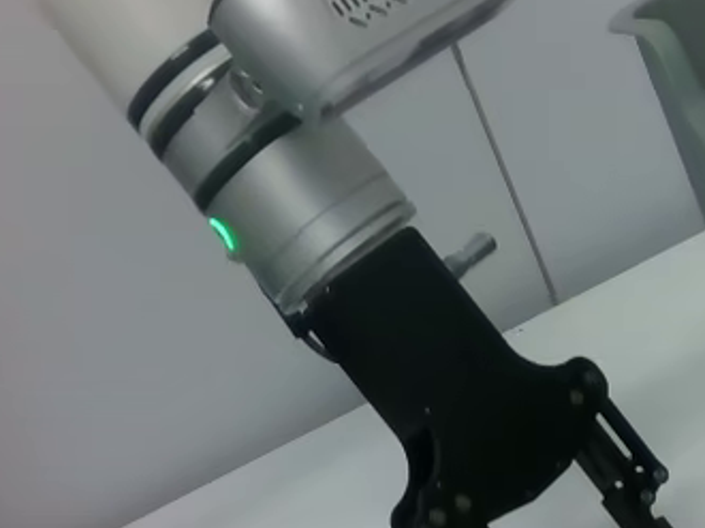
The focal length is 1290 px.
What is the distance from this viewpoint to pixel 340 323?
1.392ft

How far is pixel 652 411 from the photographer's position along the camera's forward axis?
0.625 meters

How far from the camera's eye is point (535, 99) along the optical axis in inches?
32.47

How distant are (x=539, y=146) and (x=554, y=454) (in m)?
0.430

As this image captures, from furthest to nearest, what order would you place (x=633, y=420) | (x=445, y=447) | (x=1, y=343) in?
(x=1, y=343) > (x=633, y=420) > (x=445, y=447)

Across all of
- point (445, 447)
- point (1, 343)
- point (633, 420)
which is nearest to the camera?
point (445, 447)

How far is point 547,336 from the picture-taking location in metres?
0.776

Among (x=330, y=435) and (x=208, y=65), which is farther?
(x=330, y=435)

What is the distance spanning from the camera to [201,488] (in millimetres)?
793

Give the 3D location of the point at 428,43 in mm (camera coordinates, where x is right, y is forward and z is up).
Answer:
(23, 388, 65)

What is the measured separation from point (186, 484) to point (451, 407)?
1.396 feet

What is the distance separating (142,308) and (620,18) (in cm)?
39.6

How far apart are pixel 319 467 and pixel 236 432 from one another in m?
0.092

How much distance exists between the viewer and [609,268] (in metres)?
0.859

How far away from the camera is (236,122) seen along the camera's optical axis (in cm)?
42.5

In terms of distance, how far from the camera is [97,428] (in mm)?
797

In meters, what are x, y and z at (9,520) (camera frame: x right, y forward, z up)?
(-0.206, 0.795, -0.155)

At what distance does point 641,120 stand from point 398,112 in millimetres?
165

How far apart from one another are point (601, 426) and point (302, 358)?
1.249ft

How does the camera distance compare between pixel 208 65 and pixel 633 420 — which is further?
pixel 633 420

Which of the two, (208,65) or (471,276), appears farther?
(471,276)

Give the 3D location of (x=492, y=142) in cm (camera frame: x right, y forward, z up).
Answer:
(8.9, 82.5, 7.8)

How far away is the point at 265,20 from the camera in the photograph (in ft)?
1.226
